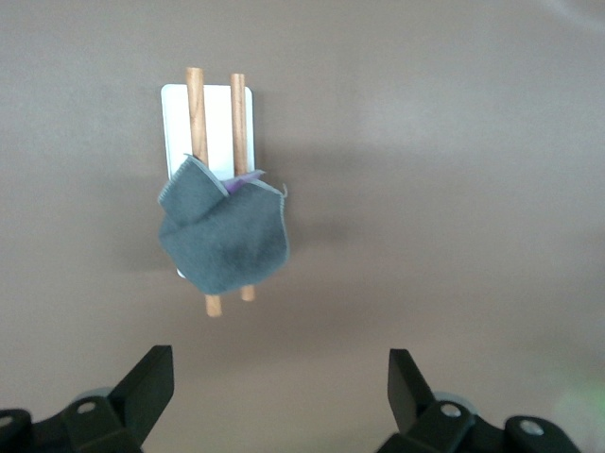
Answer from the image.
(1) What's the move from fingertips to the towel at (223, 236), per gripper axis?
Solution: The towel is 70 millimeters left, 40 millimeters up and 196 millimeters forward.
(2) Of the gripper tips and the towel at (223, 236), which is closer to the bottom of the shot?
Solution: The gripper tips are nearer the bottom of the shot than the towel at (223, 236).
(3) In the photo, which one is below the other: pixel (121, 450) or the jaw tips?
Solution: In the photo, pixel (121, 450) is below the jaw tips.
